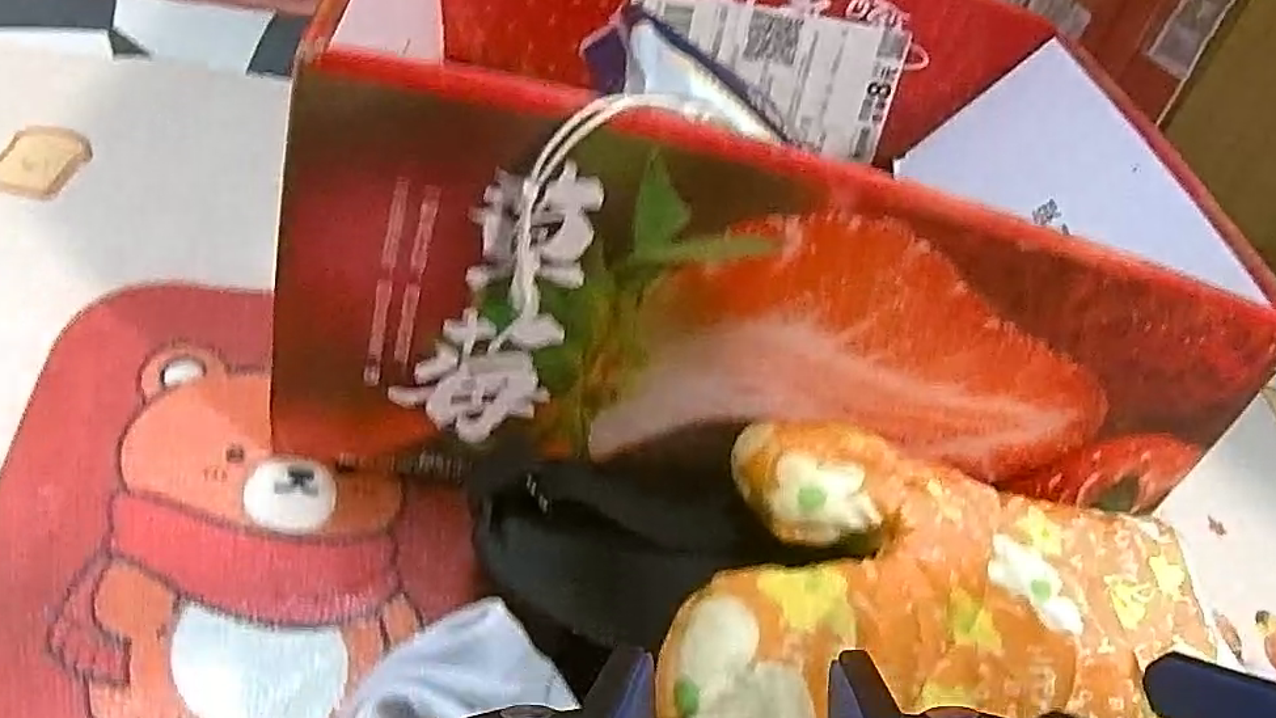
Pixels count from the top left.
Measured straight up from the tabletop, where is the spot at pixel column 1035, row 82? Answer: 0.101 metres
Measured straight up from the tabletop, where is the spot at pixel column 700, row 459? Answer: 0.029 metres
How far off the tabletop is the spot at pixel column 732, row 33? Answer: 0.070 metres
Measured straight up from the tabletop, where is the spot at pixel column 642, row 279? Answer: 0.088 metres
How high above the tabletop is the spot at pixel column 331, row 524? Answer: 0.000 metres
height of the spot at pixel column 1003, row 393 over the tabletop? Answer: 0.074 metres
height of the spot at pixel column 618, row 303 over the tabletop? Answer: 0.079 metres
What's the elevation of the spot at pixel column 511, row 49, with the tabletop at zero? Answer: 0.037 metres
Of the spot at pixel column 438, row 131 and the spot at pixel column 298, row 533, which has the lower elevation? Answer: The spot at pixel column 298, row 533
